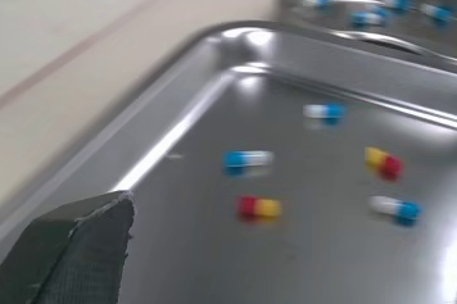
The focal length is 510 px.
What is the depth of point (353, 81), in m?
0.306
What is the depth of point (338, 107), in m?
0.288
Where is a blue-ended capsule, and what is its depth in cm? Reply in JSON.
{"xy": [331, 112], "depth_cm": 28.7}
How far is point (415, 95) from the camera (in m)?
0.298
